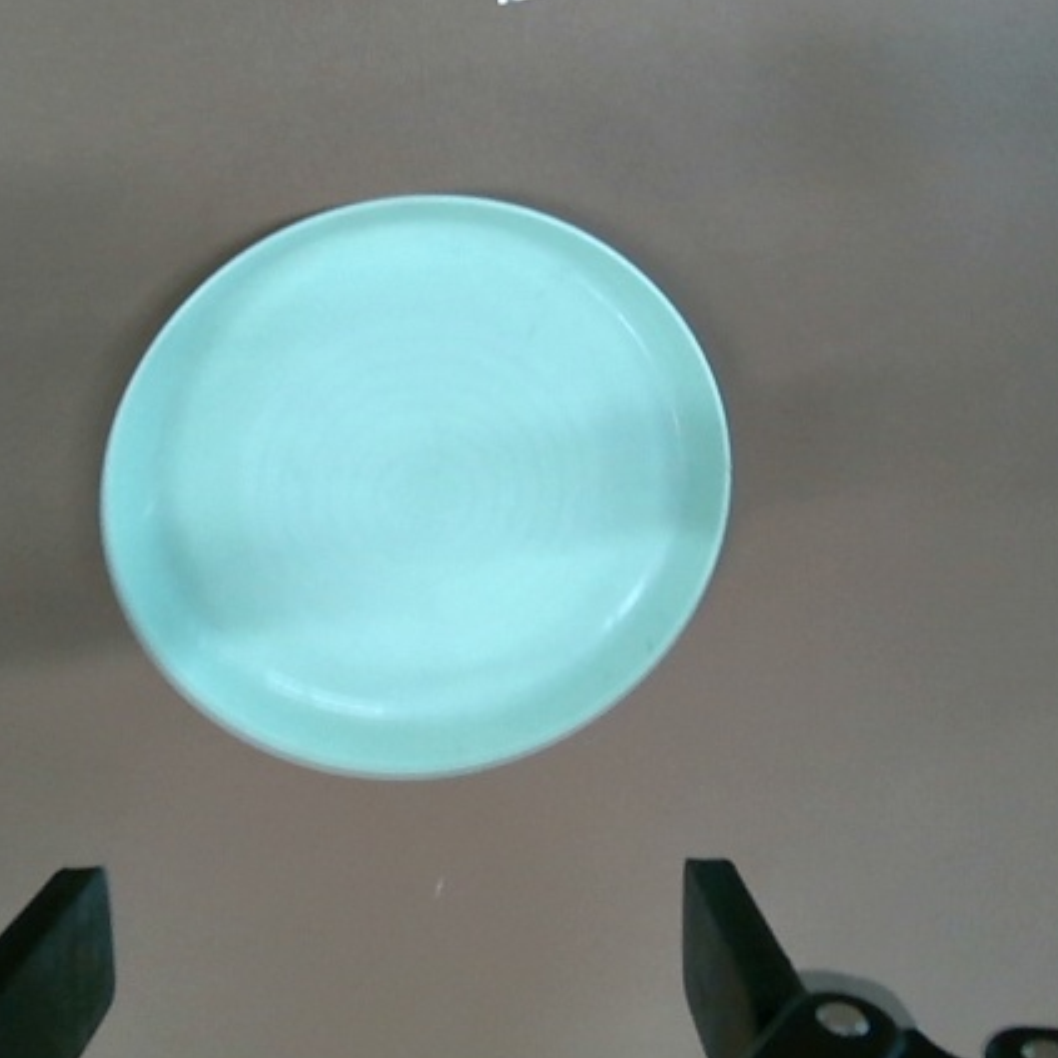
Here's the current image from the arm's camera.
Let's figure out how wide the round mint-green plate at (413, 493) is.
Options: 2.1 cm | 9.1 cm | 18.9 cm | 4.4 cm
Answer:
18.9 cm
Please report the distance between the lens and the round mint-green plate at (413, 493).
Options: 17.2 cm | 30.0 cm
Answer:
30.0 cm
